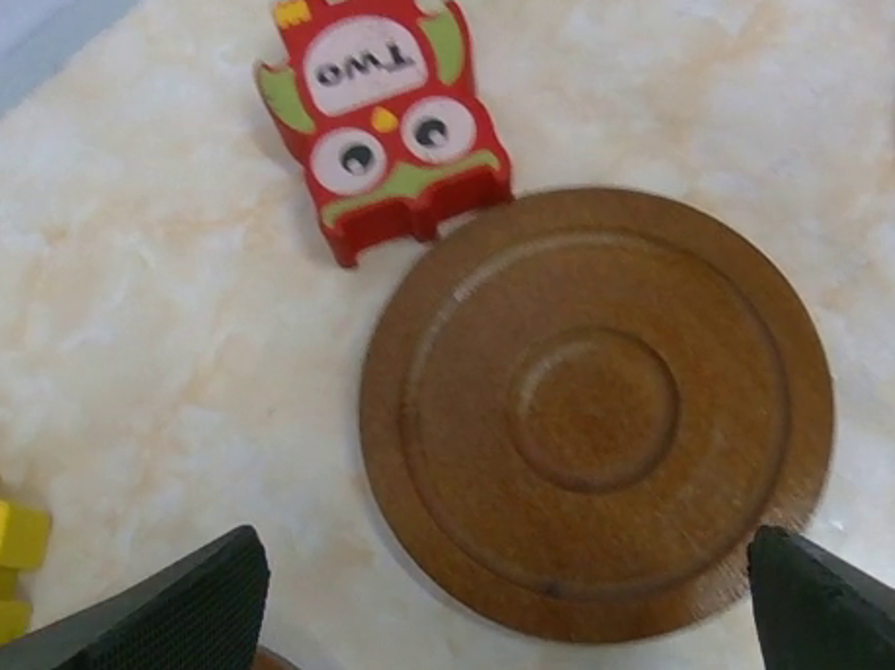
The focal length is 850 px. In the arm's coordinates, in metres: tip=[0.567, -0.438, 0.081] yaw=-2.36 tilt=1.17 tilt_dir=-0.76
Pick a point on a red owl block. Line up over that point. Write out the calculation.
Red owl block: pixel (374, 106)
Spot straight below the gripper: (517, 579)
Error right in the picture ≈ -0.034 m
Error up in the picture ≈ 0.113 m
Picture right, in the arm's axes = (cos(yaw), sin(yaw)) = (cos(-2.36), sin(-2.36)) = (-0.710, -0.704)
Picture up, in the arm's axes = (-sin(yaw), cos(yaw)) = (0.704, -0.710)
Move = error right × picture right + error up × picture up = -0.034 × (-0.710, -0.704) + 0.113 × (0.704, -0.710) = (0.104, -0.056) m
Target = tip + move = (0.567, -0.438) + (0.104, -0.056) = (0.671, -0.494) m
Distance to move = √(0.104² + (-0.056)²) = 0.118 m
Lined up before the move (within 0.02 m)? 0.118 ≥ 0.02, so no
